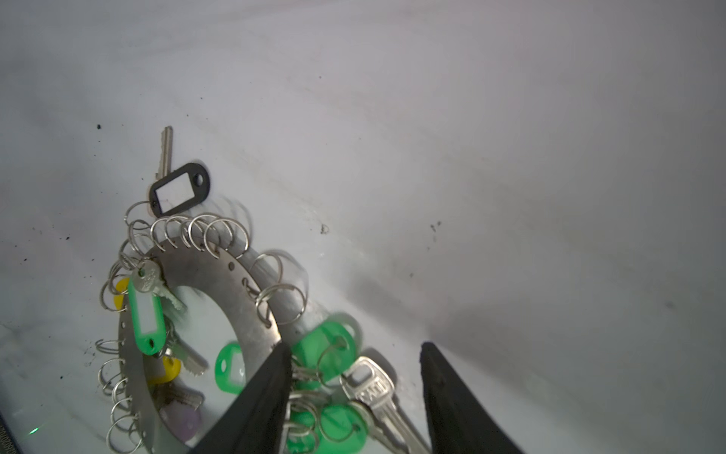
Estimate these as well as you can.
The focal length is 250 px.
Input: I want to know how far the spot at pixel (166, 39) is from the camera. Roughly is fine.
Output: ~15 centimeters.
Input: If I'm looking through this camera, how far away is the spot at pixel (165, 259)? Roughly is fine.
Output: ~16 centimeters.
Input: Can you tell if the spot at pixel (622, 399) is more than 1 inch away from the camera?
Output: Yep.
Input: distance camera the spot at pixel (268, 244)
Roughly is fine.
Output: ~13 centimeters.
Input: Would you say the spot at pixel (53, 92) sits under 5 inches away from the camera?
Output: Nope.
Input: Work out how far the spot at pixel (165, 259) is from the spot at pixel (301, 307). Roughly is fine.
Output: ~10 centimeters.
